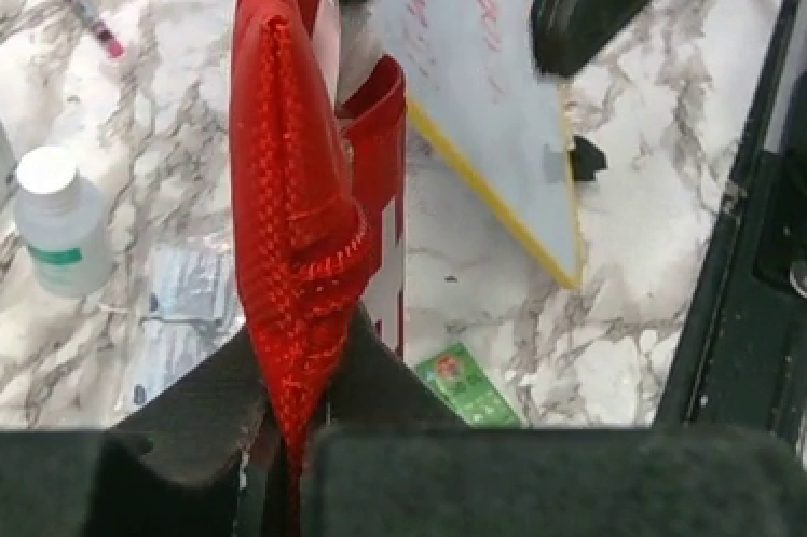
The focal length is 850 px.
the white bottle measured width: 43mm
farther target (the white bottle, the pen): the pen
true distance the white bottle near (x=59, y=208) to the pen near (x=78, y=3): 243mm
